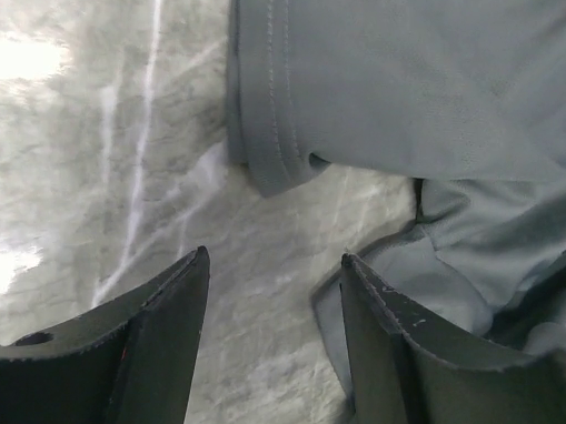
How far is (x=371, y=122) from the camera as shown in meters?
0.175

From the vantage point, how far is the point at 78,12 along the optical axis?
0.144 meters

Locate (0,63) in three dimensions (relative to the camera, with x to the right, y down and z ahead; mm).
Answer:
(-90, -47, 139)

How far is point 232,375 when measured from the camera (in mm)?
197

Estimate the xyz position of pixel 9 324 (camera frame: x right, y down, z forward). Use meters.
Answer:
(-0.097, 0.040, 0.155)

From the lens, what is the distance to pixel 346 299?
142mm

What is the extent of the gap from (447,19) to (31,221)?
0.600ft

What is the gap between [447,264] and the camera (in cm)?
22.2

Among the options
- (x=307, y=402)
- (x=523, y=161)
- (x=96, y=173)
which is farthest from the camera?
(x=307, y=402)

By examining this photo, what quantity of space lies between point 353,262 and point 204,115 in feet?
0.267

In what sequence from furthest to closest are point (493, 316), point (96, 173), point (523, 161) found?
1. point (493, 316)
2. point (523, 161)
3. point (96, 173)

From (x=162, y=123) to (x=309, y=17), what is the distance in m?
0.069

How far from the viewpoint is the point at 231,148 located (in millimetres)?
174

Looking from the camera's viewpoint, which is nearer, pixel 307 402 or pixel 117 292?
pixel 117 292

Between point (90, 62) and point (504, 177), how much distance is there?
6.94 inches

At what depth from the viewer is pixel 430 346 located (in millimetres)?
73

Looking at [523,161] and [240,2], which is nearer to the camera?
[240,2]

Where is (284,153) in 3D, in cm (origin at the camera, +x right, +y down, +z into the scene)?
(0.0, -2.2, 16.6)

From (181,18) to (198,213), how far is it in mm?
73

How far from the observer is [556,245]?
22.7 centimetres

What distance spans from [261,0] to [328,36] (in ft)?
0.094

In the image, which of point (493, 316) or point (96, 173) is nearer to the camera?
point (96, 173)

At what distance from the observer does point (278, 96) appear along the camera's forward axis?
0.534 ft
